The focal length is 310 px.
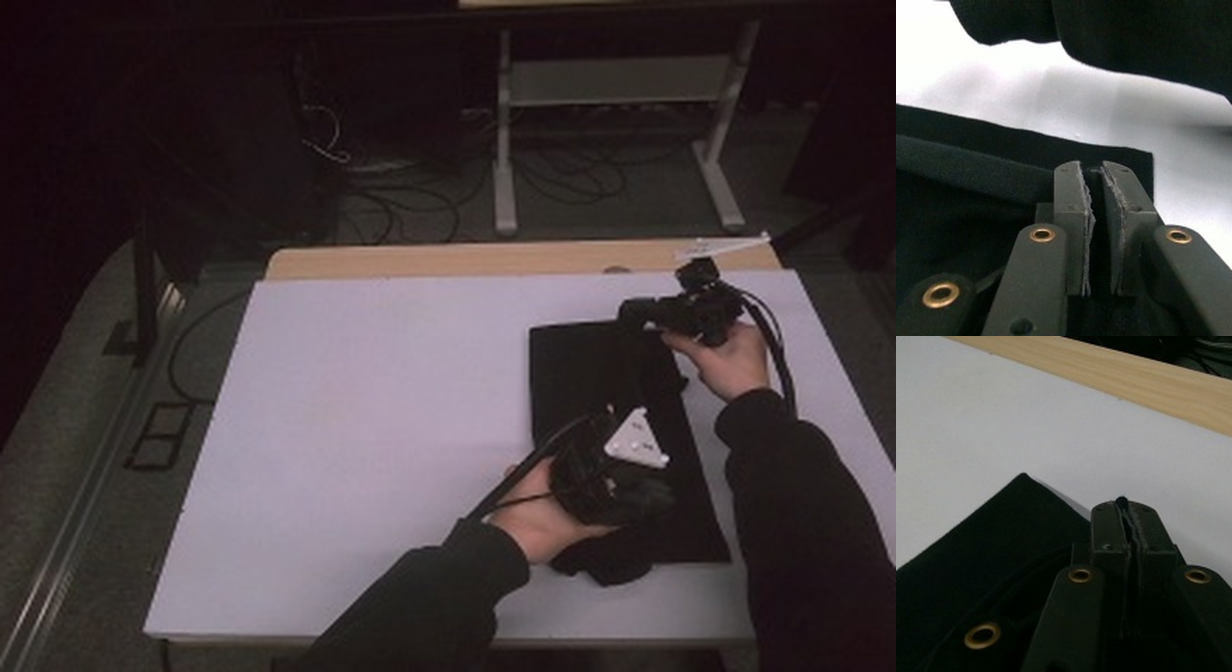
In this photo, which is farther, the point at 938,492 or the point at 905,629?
the point at 938,492

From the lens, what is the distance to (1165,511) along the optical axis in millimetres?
194

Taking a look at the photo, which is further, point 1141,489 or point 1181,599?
point 1141,489

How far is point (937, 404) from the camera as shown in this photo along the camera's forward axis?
0.343 meters

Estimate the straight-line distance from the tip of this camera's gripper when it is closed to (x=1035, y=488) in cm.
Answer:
11.1

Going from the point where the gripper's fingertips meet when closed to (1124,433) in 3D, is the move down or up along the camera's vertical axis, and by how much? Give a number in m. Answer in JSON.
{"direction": "up", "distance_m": 0.065}

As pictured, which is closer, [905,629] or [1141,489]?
[905,629]

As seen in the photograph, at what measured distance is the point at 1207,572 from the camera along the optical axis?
72 millimetres

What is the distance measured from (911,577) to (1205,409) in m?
0.273

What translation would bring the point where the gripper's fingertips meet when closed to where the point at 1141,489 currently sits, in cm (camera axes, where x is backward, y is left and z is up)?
(-9.8, -3.6, 1.7)

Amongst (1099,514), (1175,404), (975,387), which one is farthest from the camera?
(975,387)

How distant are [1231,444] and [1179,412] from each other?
0.079 m

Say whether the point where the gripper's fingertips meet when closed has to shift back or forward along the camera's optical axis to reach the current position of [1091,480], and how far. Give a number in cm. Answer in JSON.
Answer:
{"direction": "forward", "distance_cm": 11.3}

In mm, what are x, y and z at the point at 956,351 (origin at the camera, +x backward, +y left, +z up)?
(-411, 139, 200)

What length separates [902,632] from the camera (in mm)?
176

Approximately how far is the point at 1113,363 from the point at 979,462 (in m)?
0.203

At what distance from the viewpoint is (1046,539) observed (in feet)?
0.631

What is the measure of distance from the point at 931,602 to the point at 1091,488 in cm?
12.4

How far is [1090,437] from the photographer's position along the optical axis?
9.98 inches

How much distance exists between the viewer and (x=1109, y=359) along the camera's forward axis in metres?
0.360

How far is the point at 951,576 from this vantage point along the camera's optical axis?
18.9cm

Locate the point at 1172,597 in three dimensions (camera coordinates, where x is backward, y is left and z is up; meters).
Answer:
(-0.071, -0.026, -0.022)

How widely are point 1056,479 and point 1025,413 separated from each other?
0.095m

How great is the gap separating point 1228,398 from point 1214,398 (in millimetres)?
12

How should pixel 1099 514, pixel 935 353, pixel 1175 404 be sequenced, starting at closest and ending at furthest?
1. pixel 1099 514
2. pixel 1175 404
3. pixel 935 353

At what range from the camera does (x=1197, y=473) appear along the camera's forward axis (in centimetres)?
20.6

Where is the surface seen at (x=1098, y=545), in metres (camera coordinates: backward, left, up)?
(-0.083, -0.010, -0.011)
